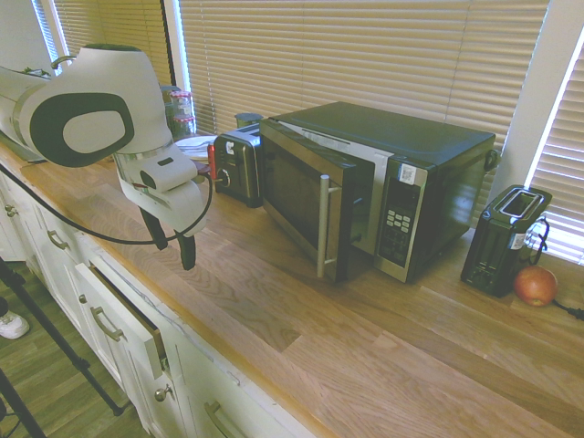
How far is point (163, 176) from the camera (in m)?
0.480
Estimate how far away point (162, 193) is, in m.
0.492
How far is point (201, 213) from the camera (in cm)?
52.4
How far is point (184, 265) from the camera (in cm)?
60.3
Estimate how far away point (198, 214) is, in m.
0.521
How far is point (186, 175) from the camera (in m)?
0.497
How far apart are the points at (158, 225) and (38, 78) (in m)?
0.280
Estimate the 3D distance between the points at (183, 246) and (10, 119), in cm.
27.3
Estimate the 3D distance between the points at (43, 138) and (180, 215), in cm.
17.9
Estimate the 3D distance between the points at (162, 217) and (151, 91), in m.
0.186
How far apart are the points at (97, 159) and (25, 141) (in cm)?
7.9
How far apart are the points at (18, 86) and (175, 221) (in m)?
0.245
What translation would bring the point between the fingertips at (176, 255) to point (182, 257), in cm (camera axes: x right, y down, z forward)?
2.7, -0.2, -5.0
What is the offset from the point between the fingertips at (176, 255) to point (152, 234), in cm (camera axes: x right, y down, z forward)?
-4.3, -3.7, 0.2
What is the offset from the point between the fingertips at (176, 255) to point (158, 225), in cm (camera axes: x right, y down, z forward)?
-3.2, -5.4, -0.2
